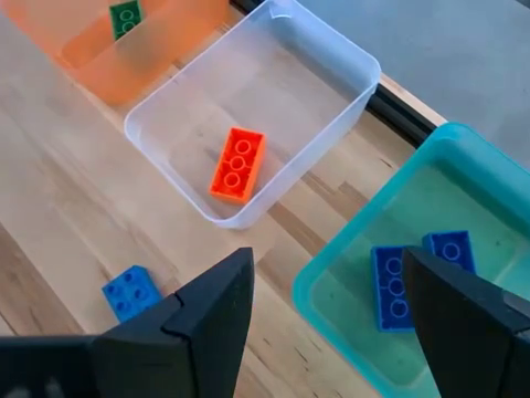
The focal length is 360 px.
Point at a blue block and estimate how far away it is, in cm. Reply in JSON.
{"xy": [133, 294], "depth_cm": 28.7}
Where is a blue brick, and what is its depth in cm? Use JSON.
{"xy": [385, 254], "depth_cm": 28.9}
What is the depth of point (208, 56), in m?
0.312
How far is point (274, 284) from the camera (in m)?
0.306
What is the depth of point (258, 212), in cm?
30.3
